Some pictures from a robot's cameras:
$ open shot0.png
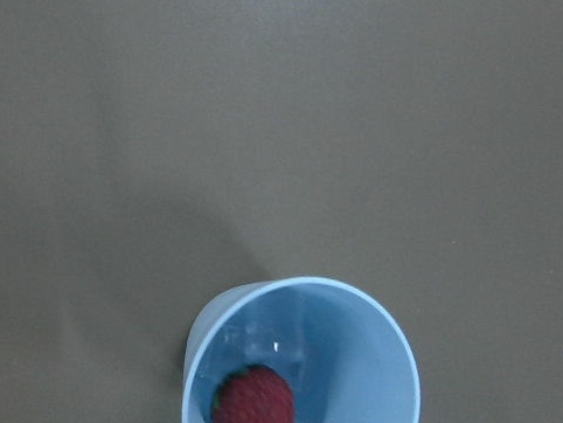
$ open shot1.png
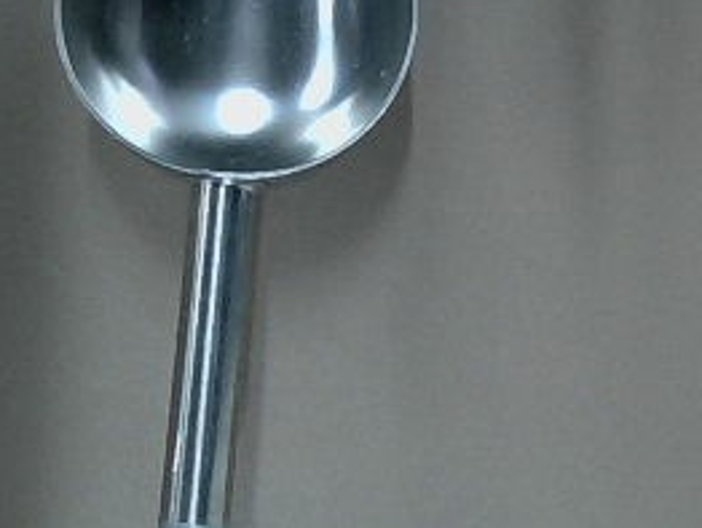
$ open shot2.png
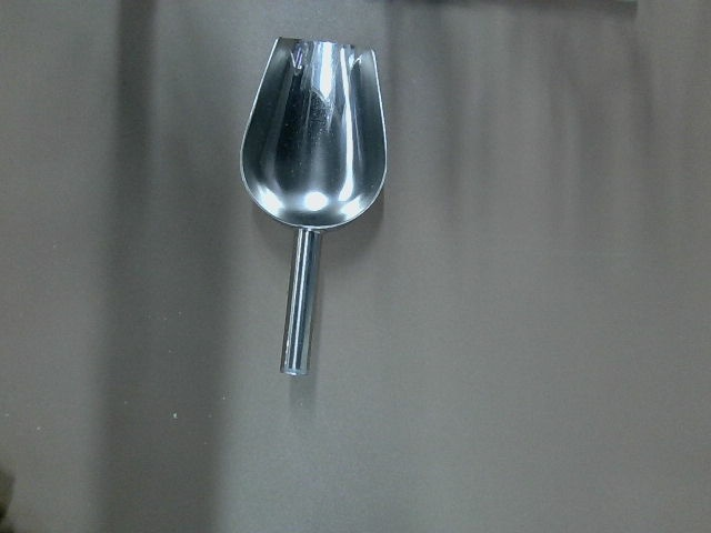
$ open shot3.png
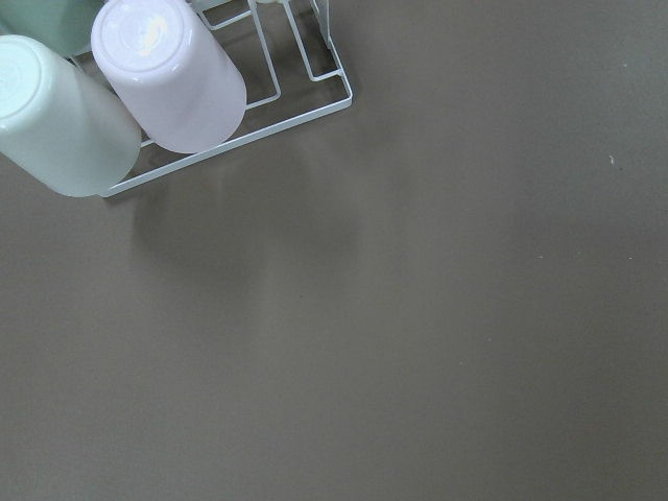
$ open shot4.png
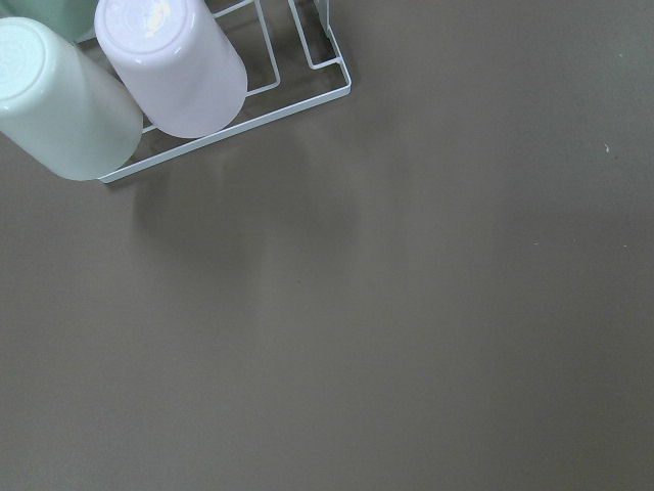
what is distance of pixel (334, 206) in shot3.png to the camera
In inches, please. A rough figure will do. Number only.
16

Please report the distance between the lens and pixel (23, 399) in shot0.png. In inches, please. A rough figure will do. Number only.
9

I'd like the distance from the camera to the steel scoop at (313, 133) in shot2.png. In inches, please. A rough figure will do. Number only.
14

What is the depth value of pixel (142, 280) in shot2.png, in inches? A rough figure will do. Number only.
15

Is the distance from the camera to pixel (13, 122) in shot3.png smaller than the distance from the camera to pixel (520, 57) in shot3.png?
yes

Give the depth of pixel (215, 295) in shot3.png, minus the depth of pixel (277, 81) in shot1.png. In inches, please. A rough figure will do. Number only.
2

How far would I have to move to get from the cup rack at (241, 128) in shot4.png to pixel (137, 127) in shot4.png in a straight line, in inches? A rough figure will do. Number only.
4

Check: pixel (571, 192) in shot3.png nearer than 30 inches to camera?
yes

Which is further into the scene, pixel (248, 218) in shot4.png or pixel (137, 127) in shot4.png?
pixel (248, 218) in shot4.png

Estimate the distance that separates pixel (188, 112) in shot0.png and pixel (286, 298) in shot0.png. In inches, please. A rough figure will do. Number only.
4

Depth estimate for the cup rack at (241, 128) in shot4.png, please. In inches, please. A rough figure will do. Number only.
16

